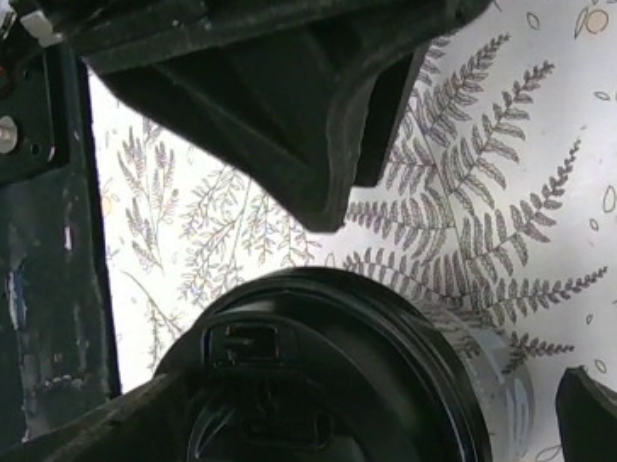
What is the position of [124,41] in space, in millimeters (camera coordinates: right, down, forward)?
(-36, -37, 141)

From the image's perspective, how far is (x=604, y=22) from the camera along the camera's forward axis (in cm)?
21.7

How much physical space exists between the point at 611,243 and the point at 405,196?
0.253ft

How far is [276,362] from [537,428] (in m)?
0.120

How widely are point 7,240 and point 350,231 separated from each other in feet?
0.730

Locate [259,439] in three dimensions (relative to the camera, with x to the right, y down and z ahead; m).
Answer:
(-0.011, 0.047, 0.147)

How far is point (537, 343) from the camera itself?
0.219m

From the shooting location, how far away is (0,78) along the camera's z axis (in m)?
0.389

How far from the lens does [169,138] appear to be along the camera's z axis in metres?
0.323

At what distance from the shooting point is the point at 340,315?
14.3 cm

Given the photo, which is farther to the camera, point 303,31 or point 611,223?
point 611,223

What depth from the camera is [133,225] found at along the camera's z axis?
333 millimetres

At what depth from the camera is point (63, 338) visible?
1.189ft

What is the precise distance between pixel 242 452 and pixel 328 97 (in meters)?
0.080

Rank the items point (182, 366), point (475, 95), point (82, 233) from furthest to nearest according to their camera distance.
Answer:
point (82, 233) > point (475, 95) > point (182, 366)

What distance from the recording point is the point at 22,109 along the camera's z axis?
381 millimetres

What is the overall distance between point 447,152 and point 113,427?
168 mm

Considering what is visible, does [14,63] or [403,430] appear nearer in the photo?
[403,430]

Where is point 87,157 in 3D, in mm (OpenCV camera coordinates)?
(-112, -37, 360)

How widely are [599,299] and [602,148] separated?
0.050m

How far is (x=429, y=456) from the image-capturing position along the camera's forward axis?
128 mm

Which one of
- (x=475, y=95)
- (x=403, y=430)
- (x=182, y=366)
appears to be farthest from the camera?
(x=475, y=95)

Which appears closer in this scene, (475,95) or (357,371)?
(357,371)
